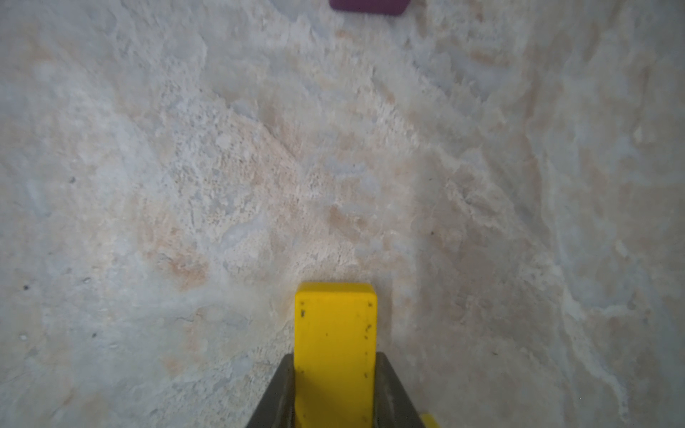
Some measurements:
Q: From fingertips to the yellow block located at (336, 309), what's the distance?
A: It's 2.8 cm.
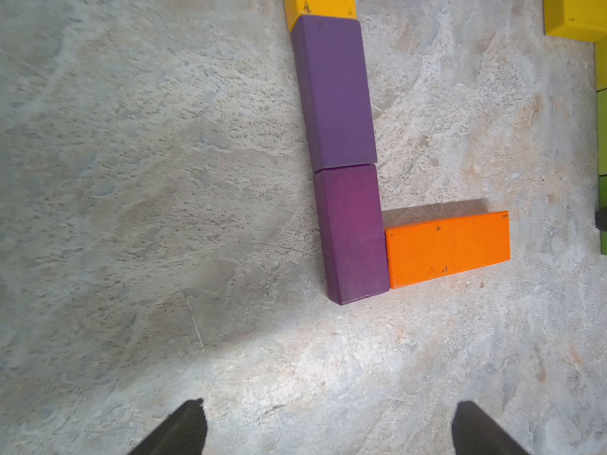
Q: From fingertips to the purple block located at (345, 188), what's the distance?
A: It's 8.3 cm.
